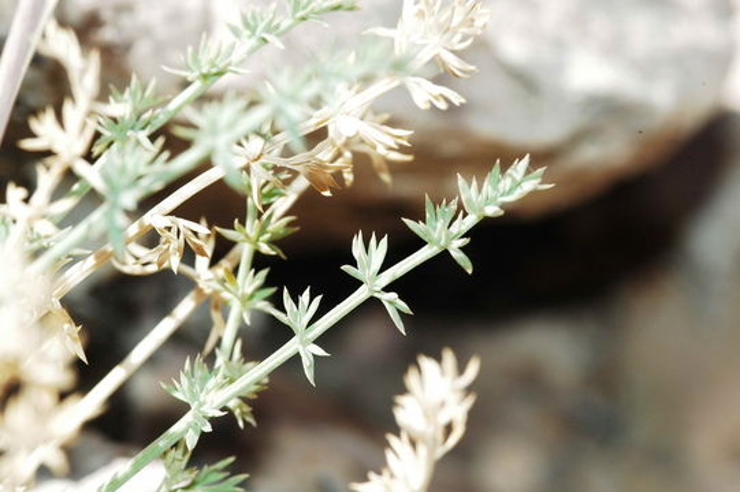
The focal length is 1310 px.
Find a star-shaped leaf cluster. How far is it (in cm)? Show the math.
Position in the image: (301, 325)
Edges: (286, 289), (315, 384)
Size in pixels = √((315 − 286)² + (384 − 289)²) = 99 px
Physical size ≈ 1.5 cm
Depth = focal length × physical size ÷ size in pixels = 1310 × 1.5 ÷ 99 = 19.8 cm
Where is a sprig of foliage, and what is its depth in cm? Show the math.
Position in the image: (371, 275)
Edges: (356, 235), (405, 334)
Size in pixels = √((405 − 356)² + (334 − 235)²) = 110 px
Physical size ≈ 1.6 cm
Depth = focal length × physical size ÷ size in pixels = 1310 × 1.6 ÷ 110 = 19.1 cm
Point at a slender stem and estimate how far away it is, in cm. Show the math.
Position in the image: (199, 187)
Edges: (54, 294), (393, 78)
Size in pixels = √((393 − 54)² + (294 − 78)²) = 402 px
Physical size ≈ 5.9 cm
Depth = focal length × physical size ÷ size in pixels = 1310 × 5.9 ÷ 402 = 19.2 cm
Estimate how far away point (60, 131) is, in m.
0.16
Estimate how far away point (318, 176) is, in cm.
20.3
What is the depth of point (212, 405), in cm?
19.4
